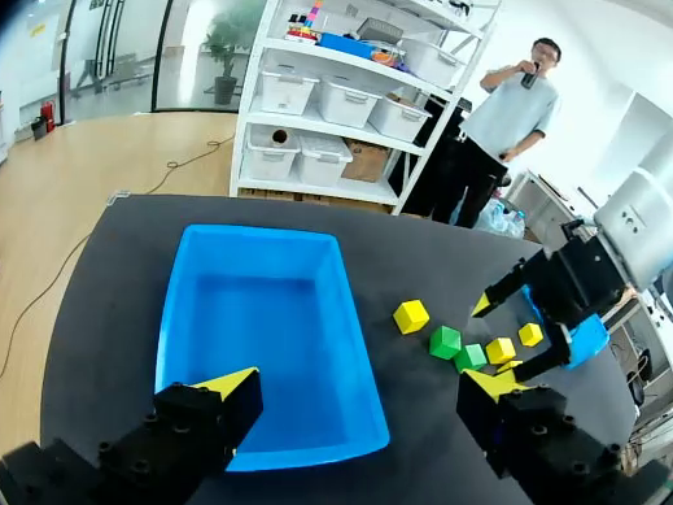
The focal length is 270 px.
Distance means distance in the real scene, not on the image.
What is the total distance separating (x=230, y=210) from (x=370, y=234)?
0.231 meters

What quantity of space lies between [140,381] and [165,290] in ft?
0.367

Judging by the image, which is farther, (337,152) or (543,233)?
(543,233)

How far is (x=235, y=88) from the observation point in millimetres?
2489

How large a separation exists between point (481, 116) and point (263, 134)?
4.081 feet

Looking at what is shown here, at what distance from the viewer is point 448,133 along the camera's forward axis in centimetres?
161.6

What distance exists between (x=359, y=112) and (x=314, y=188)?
0.536 meters

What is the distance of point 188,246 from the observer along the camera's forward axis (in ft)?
0.815

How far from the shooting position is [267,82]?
1140 mm

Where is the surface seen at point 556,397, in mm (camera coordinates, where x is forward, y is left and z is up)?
(55, -68, -44)

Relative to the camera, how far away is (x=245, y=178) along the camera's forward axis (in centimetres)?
149.3

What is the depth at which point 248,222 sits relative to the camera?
0.390 metres

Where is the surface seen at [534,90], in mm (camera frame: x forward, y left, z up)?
(1003, -1049, 928)

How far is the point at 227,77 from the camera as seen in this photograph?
7.764ft

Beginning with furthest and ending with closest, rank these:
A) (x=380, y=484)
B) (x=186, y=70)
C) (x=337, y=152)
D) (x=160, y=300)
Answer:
(x=186, y=70)
(x=337, y=152)
(x=160, y=300)
(x=380, y=484)

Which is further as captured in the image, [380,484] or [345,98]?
[345,98]

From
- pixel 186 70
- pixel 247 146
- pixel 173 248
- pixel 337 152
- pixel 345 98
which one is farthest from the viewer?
pixel 186 70

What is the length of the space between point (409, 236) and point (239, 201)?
303 mm

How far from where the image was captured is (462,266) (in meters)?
0.478

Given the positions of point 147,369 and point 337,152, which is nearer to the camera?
point 147,369

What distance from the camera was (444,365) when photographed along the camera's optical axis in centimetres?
30.9

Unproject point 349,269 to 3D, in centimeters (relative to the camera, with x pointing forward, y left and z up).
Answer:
(38.4, -1.8, -2.4)

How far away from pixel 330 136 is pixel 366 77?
0.514 m
